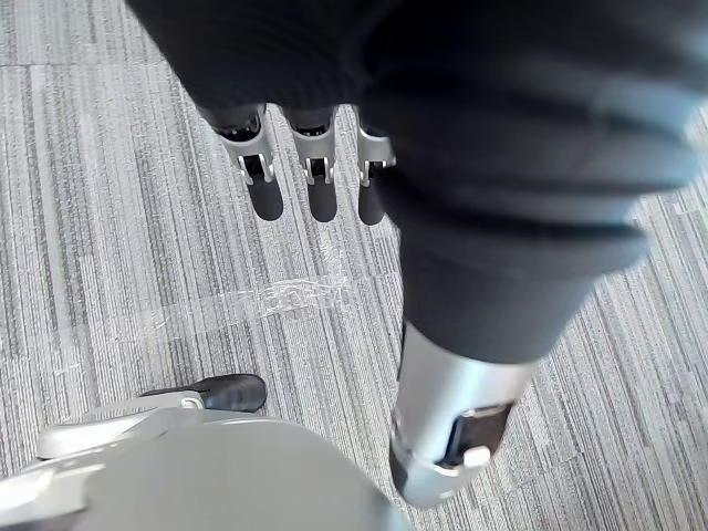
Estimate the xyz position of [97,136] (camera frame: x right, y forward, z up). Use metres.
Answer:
(-0.427, 0.539, 0.222)

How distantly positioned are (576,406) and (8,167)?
1133mm

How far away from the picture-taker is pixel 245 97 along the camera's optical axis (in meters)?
0.068

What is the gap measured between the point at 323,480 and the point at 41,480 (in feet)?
0.384

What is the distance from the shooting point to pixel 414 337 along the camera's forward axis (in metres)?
0.062

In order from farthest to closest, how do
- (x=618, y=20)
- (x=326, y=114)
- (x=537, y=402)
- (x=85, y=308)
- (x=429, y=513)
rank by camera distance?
(x=537, y=402)
(x=429, y=513)
(x=85, y=308)
(x=326, y=114)
(x=618, y=20)

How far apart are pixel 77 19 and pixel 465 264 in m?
0.839

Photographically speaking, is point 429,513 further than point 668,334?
No

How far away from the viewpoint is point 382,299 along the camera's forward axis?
64.5cm

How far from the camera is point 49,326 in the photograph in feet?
1.563

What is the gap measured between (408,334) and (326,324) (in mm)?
546

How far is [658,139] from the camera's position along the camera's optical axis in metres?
0.039

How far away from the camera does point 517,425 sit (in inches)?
27.04

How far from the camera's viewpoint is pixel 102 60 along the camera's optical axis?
0.562m

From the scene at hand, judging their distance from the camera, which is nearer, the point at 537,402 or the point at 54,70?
the point at 54,70

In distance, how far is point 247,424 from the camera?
0.669ft

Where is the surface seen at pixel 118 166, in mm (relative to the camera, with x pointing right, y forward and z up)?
(-394, 541, 175)

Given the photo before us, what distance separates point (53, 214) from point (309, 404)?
490 mm

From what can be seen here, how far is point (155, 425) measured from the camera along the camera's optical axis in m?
0.198

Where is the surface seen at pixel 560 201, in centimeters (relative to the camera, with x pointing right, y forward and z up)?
(2.5, 4.2, 0.9)

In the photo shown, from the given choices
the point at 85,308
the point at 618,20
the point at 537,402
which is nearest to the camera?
the point at 618,20

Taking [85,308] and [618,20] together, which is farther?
[85,308]

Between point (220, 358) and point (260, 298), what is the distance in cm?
11.4
